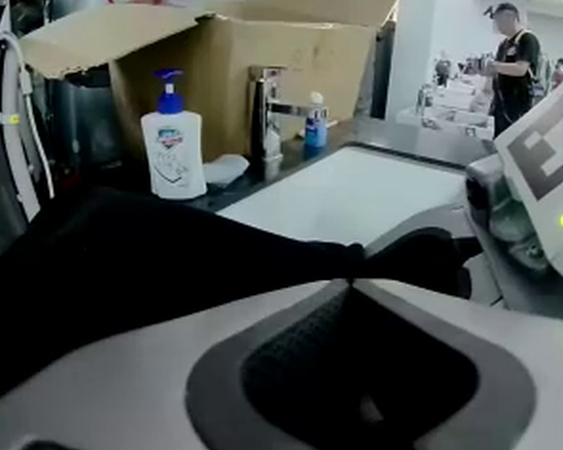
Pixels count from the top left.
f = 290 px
<question>Say the depth of the point at [413, 52].
1. 54.7 in
2. 79.1 in</question>
<answer>1.</answer>
<question>Compute the depth of the point at [403, 61] in camera coordinates.
1. 34.4 in
2. 95.8 in
3. 57.4 in</question>
<answer>3.</answer>
<question>Let me know the depth of the point at [396, 163].
1. 47.4 in
2. 22.2 in</question>
<answer>2.</answer>
<question>Can you tell how far the point at [155, 61] is from the camera?
1. 5.6 in
2. 19.9 in
3. 10.5 in</question>
<answer>2.</answer>
<question>distance the point at [403, 61] and the point at [136, 142]
1. 61.0 in
2. 9.6 in
3. 33.0 in
4. 17.8 in</question>
<answer>1.</answer>
<question>Which of the point at [208, 193] and the point at [136, 142] is the camera farther from?
1. the point at [136, 142]
2. the point at [208, 193]</question>
<answer>1.</answer>
